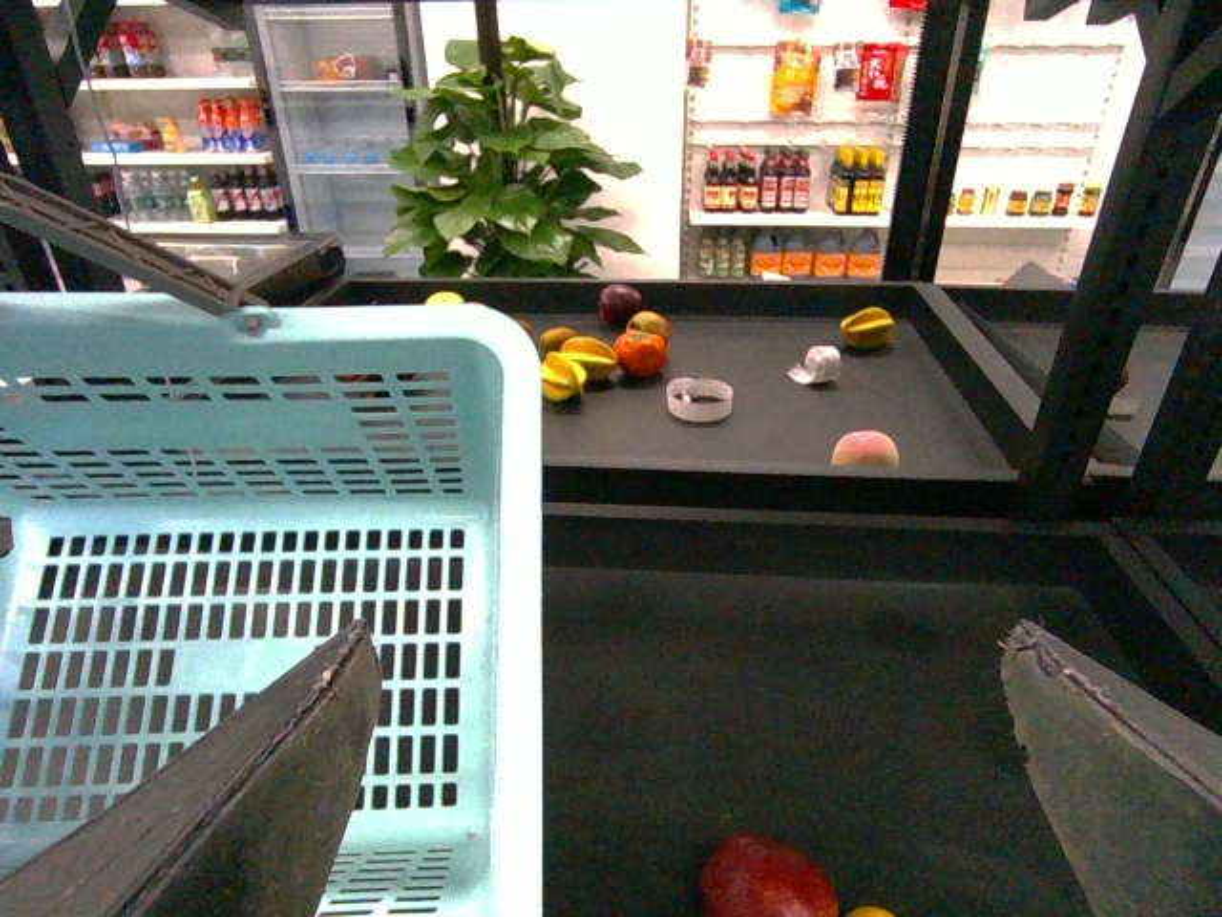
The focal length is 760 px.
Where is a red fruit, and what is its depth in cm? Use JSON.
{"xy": [768, 879], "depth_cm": 47.0}
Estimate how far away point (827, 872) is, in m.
0.523
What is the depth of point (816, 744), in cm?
62.1
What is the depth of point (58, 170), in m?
0.749
